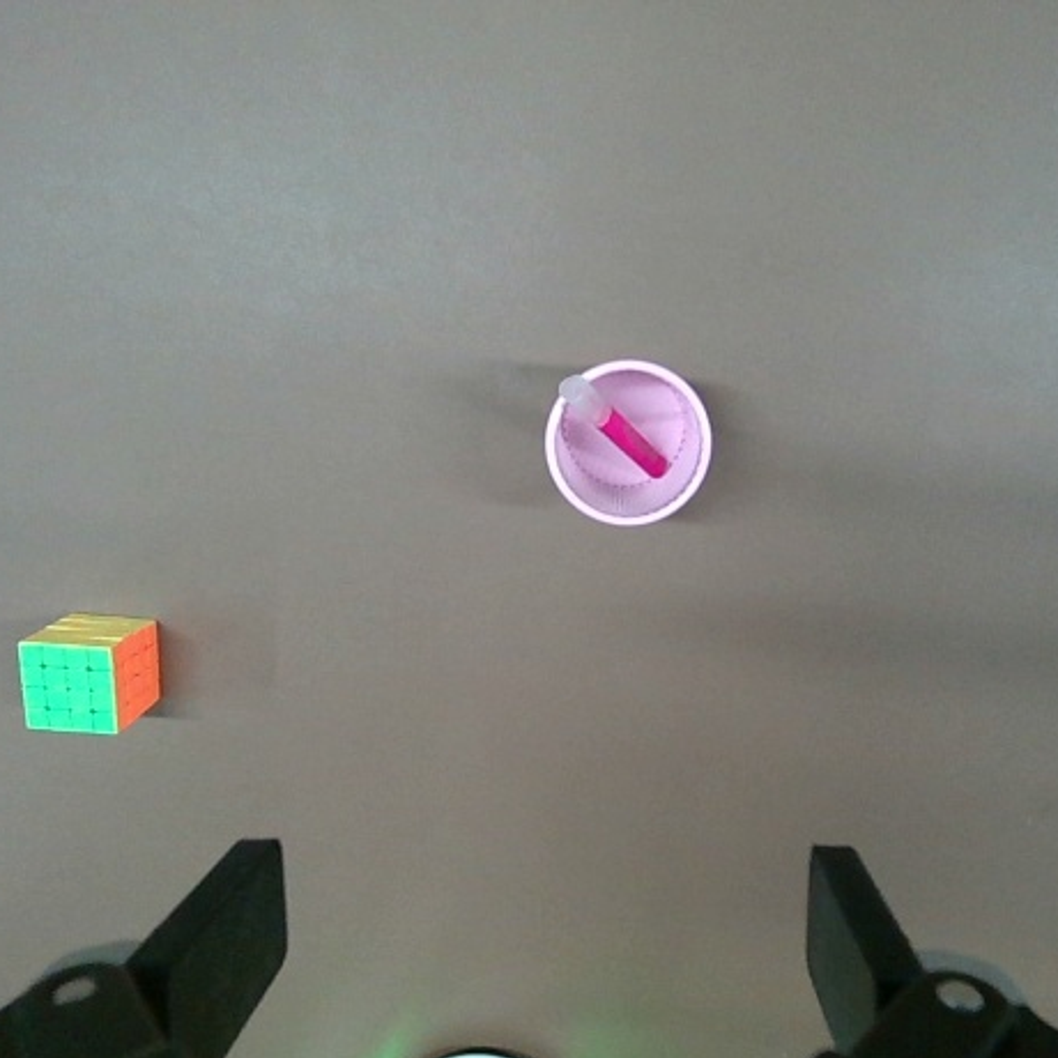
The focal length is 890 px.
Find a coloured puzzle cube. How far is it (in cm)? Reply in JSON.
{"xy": [93, 668], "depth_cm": 55.7}
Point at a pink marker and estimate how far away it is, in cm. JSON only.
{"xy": [578, 392], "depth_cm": 46.6}
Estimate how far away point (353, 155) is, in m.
0.539
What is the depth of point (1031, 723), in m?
0.631
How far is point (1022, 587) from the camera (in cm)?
60.7
